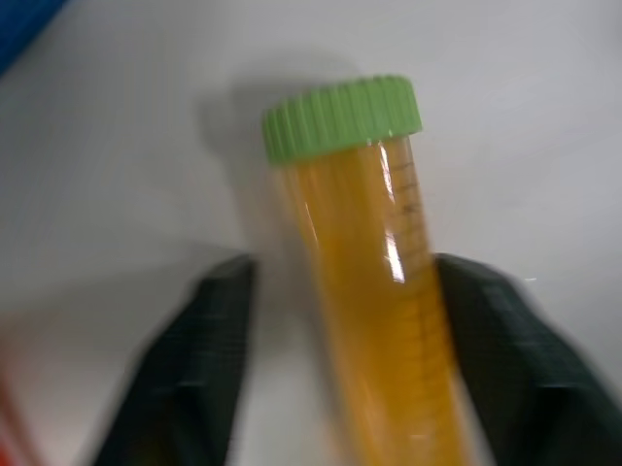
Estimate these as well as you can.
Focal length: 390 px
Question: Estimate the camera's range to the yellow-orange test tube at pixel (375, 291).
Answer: 9.0 centimetres

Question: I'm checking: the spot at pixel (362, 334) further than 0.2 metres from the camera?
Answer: nope

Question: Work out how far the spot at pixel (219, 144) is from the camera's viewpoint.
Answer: 10.2 centimetres

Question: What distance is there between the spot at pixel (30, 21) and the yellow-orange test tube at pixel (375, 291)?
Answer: 10.4 centimetres

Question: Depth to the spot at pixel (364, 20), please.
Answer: 10.0 centimetres

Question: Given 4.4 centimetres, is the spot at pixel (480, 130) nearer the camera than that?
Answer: nope

